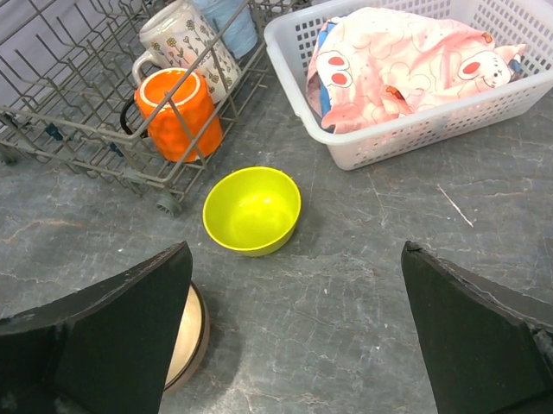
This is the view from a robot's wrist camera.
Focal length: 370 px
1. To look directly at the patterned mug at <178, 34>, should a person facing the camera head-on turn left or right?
right
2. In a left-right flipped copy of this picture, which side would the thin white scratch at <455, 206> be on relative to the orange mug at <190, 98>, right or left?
left
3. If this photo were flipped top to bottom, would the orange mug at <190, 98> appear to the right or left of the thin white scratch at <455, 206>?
left
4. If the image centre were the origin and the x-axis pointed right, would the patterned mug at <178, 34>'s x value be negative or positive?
negative
